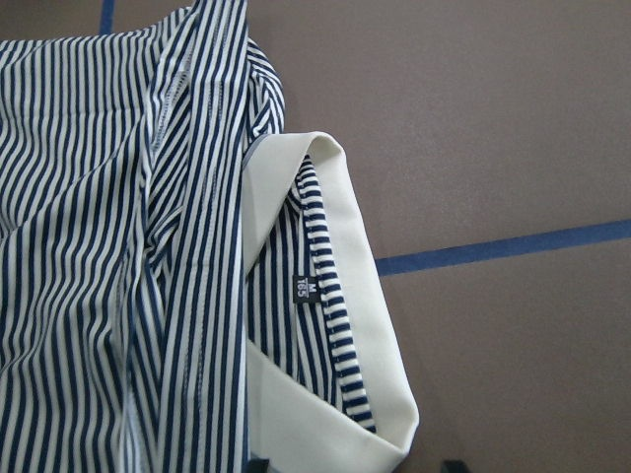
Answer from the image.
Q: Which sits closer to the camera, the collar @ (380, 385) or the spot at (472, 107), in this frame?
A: the collar @ (380, 385)
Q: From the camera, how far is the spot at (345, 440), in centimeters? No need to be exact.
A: roughly 19 cm
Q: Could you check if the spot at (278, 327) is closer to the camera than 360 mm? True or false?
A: true
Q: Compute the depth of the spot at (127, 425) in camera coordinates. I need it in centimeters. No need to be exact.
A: roughly 21 cm
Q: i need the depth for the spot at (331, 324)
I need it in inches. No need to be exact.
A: roughly 8 in
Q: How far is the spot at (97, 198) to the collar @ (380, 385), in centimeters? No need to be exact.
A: roughly 18 cm
